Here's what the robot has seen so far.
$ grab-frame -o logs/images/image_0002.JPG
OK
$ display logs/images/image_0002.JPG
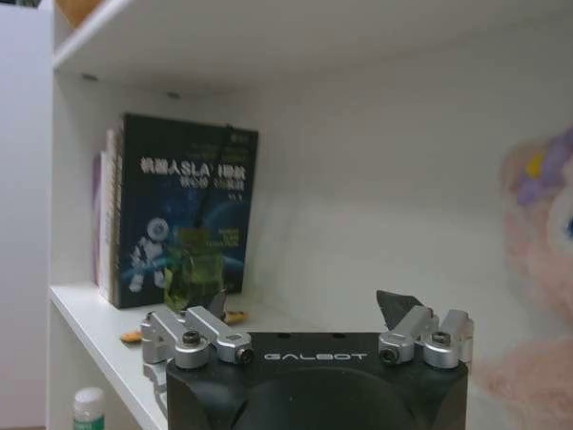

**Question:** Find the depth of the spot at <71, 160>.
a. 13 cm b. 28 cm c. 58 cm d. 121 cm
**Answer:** c

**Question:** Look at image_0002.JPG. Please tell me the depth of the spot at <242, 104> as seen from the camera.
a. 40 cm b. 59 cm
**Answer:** b

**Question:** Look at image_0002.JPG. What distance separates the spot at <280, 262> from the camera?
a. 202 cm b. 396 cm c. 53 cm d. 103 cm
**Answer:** c

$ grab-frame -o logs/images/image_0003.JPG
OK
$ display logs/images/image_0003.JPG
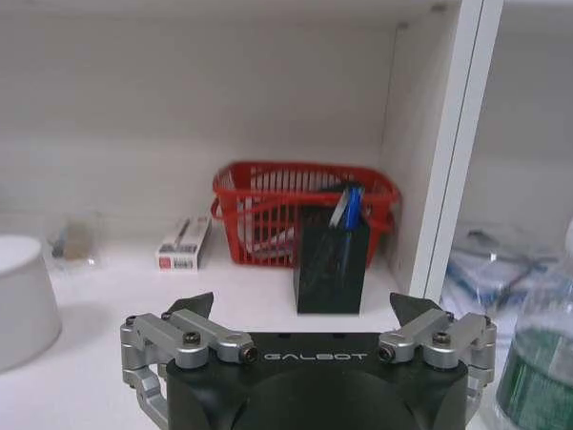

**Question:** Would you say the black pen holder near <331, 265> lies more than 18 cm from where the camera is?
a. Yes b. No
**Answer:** a

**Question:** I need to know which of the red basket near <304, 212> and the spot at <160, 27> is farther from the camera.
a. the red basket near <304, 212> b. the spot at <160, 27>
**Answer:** b

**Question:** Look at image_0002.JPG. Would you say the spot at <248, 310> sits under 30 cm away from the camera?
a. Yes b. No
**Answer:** b

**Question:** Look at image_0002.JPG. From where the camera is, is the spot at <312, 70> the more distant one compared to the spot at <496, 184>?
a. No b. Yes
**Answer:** b

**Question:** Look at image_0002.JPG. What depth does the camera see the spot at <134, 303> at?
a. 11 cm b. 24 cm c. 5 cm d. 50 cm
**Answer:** d

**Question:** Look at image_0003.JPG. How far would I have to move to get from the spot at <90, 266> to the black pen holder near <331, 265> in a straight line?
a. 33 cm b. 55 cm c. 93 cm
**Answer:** a

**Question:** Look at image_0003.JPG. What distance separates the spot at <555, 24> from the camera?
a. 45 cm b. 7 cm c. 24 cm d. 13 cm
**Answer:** a

